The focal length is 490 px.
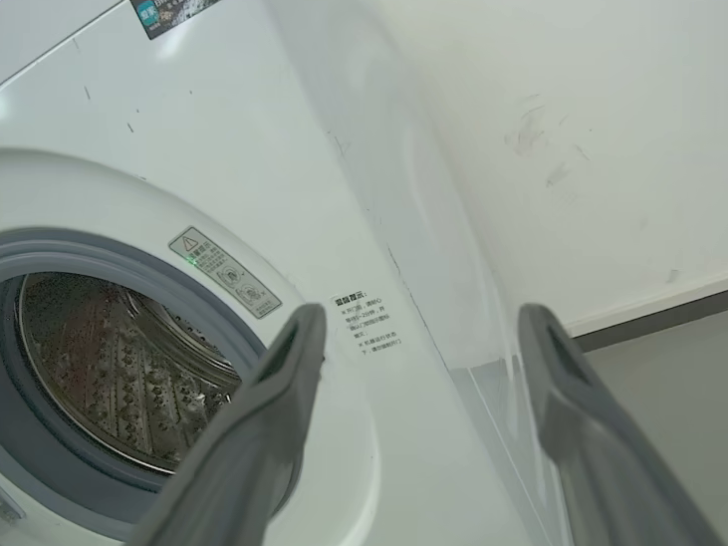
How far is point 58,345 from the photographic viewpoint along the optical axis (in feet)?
2.073

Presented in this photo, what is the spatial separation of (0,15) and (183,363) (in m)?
0.658

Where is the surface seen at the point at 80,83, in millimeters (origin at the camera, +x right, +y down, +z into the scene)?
(-167, -112, 309)

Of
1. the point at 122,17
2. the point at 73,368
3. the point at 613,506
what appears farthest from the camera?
the point at 73,368

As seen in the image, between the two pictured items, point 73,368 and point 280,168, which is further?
point 73,368

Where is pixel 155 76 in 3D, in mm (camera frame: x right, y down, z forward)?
(-118, -112, 296)

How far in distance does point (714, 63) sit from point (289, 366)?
0.934m

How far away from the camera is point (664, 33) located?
740mm

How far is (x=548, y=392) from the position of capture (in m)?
0.084

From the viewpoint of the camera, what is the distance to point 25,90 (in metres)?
0.319

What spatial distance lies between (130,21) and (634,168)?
2.644 feet

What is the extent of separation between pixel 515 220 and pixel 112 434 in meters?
0.721

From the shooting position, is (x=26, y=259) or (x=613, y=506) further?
(x=26, y=259)

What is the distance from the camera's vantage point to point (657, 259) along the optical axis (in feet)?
2.852

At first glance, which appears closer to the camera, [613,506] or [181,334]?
[613,506]

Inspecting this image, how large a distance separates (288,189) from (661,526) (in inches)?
10.74

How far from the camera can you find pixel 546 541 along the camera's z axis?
0.439m

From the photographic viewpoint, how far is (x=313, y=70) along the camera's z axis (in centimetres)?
29.7

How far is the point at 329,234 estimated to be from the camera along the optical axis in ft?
1.022

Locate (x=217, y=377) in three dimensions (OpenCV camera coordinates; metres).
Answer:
(-0.258, 0.185, 0.897)

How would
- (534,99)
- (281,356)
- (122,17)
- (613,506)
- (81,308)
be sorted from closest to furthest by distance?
(613,506)
(281,356)
(122,17)
(81,308)
(534,99)

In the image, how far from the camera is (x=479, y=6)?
31.08 inches

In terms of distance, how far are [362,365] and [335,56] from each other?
21.8cm
